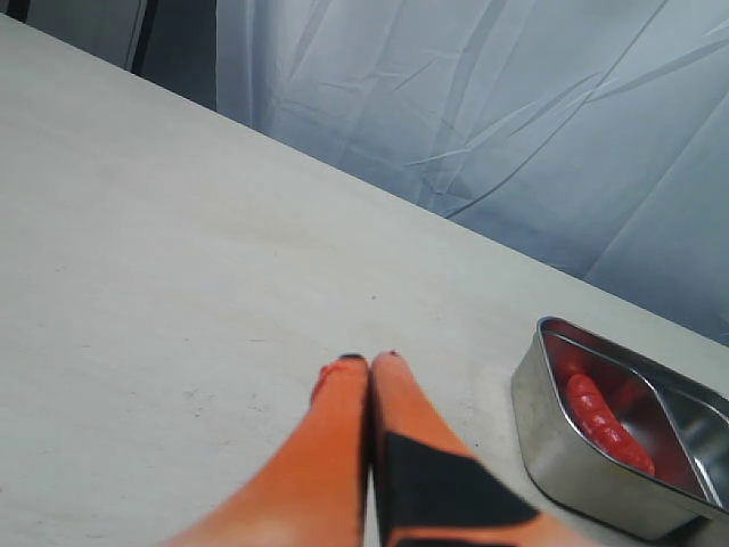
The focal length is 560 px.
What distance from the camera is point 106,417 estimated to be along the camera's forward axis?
0.291m

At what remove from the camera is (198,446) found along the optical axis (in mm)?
300

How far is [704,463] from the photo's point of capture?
476 mm

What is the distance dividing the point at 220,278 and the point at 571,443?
0.874 ft

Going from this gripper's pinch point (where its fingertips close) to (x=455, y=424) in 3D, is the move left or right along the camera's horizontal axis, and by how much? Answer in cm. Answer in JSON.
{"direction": "right", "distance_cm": 6.4}

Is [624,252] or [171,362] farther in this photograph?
[624,252]

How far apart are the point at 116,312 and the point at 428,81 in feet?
1.603

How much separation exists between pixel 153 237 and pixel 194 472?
198mm

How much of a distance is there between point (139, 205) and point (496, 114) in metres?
0.456

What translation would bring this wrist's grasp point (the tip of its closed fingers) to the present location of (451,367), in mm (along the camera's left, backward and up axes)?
(-70, -336, -66)

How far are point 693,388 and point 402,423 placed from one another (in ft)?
1.638

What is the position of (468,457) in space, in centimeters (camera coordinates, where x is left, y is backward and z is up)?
(-1.5, -7.9, -2.9)

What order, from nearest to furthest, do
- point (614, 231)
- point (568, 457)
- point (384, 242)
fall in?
point (568, 457), point (384, 242), point (614, 231)

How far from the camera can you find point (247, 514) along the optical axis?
6.4cm

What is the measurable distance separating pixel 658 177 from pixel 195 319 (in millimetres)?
622

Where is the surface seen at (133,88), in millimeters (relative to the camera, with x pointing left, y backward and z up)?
(252, -621, 175)

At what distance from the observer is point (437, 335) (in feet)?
1.583

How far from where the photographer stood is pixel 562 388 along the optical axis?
0.483 metres

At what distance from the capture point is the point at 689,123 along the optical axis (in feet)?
2.274

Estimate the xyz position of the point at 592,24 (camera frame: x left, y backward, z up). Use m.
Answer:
(-0.266, -0.656, 0.258)

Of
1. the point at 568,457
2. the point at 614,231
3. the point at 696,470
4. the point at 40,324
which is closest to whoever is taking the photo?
the point at 40,324

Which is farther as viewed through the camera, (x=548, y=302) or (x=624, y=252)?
(x=624, y=252)

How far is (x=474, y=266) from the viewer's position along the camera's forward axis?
0.626 meters

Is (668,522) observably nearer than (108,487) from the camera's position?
No

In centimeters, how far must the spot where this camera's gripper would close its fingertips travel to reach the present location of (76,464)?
21.1

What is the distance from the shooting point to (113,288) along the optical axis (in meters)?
0.366

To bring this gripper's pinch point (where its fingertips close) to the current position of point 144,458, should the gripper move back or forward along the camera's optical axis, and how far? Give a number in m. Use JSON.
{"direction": "forward", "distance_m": 0.162}
